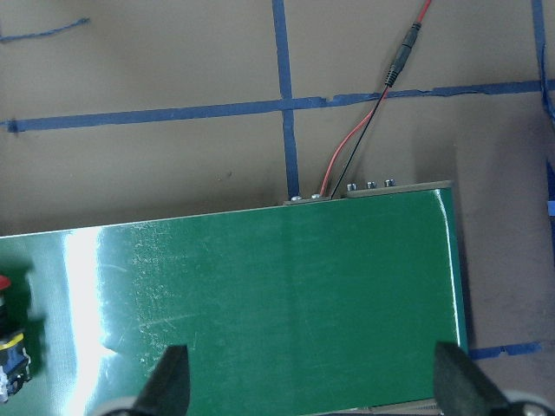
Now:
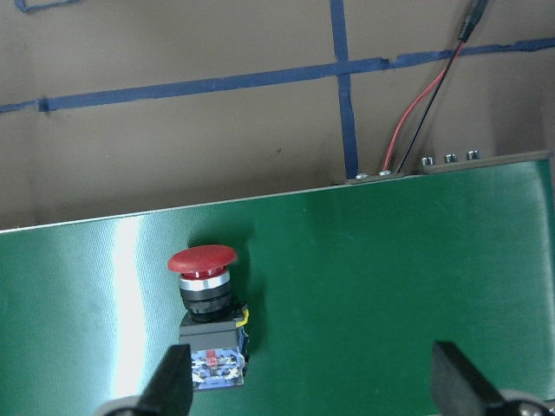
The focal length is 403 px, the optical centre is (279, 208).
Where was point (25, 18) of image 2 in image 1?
[0, 47]
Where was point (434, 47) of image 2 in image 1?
[365, 90]
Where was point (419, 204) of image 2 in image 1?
[344, 224]
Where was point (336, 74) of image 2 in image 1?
[280, 110]
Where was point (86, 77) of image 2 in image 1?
[54, 102]
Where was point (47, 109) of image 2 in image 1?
[16, 130]
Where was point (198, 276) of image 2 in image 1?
moved
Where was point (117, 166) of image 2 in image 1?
[80, 184]
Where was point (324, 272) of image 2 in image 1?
[263, 282]
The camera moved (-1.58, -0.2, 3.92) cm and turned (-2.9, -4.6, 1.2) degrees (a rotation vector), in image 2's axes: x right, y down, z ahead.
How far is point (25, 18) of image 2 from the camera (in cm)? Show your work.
In image 1: (0, 47)
Lens distortion: small
With the camera's turn undone = (0, 47) rotated by (2.9, 4.6, -1.2) degrees = (37, 37)
Parallax in y = 37 − 18 = 19 px
Pixels from centre = 37 − 208 = -171 px
Depth = (focal length × move down − pixels from centre × move ahead) ÷ parallax = (403 × (-0.2) − (-171) × 3.92) ÷ 19 = (-80.6 − (-670.32)) ÷ 19 = 589.72 ÷ 19 = 31.0 cm
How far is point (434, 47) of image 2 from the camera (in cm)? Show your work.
In image 1: (365, 90)
Lens distortion: small
With the camera's turn undone = (365, 90) rotated by (2.9, 4.6, -1.2) degrees = (398, 63)
Parallax in x = 398 − 434 = -36 px
Pixels from centre = 398 − 279 = 119 px
Depth = (focal length × move right − pixels from centre × move ahead) ÷ parallax = (403 × (-1.58) − 119 × 3.92) ÷ (-36) = (-636.74 − 466.48) ÷ (-36) = -1103.22 ÷ (-36) = 30.6 cm
